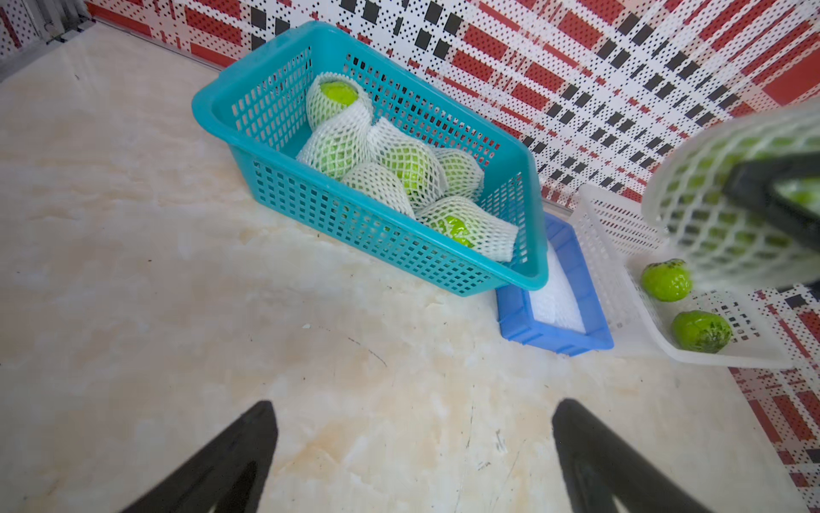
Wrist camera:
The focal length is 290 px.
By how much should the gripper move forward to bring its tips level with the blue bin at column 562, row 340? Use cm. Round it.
I'd say 19 centimetres.

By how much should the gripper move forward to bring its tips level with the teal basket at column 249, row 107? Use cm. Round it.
I'd say 25 centimetres.

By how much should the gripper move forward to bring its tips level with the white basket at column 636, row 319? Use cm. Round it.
I'd say 21 centimetres.

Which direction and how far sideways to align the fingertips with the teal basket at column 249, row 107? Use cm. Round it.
Looks like 16 centimetres left.

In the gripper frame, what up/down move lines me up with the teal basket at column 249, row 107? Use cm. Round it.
Go 8 centimetres up.

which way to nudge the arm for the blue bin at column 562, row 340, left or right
Right!

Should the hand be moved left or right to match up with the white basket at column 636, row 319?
It's right for the white basket at column 636, row 319.

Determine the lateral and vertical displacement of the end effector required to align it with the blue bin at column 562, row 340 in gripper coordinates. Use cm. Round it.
It's 17 centimetres right and 15 centimetres down in the gripper's frame.

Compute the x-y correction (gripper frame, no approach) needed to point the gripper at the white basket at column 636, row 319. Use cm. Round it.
Go 27 centimetres right and 13 centimetres down.

